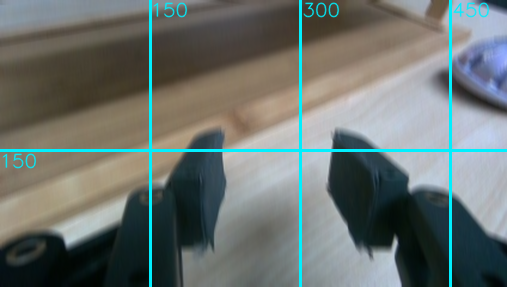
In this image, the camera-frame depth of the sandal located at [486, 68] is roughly 8 inches.
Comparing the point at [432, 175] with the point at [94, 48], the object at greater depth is the point at [94, 48].
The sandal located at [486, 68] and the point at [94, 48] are 13 inches apart.
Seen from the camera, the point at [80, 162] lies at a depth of 6 inches.
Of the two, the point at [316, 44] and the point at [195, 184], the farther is the point at [316, 44].
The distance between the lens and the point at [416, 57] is 10 inches.
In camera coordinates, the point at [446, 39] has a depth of 11 inches.
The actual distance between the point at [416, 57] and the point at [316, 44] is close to 4 inches.
